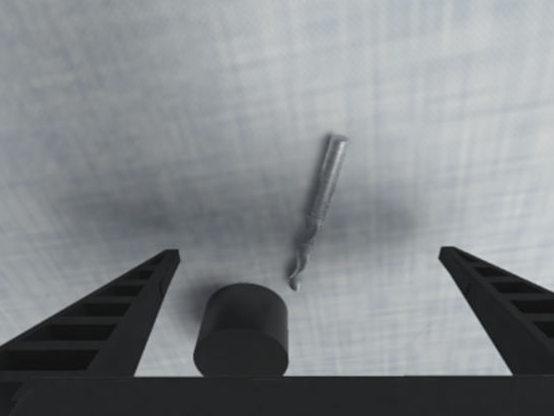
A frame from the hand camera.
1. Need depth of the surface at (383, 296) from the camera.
Looking through the camera, the surface at (383, 296) is about 16 centimeters away.
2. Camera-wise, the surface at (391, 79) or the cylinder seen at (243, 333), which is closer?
Weighing the surface at (391, 79) against the cylinder seen at (243, 333) for camera distance, the nearer is the surface at (391, 79).
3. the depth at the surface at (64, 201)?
The distance between the lens and the surface at (64, 201) is 13 centimeters.
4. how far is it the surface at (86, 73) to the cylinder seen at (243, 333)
The surface at (86, 73) and the cylinder seen at (243, 333) are 11 centimeters apart.
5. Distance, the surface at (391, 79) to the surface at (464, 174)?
As the crow flies, the surface at (391, 79) to the surface at (464, 174) is 5 centimeters.
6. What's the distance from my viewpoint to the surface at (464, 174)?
The camera sees the surface at (464, 174) at a depth of 12 centimeters.
